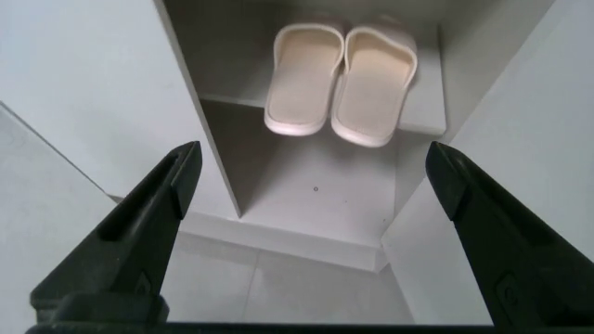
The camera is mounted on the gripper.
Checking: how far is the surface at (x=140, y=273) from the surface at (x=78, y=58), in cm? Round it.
My estimate is 30 cm.

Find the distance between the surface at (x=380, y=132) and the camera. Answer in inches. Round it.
13 in or so.

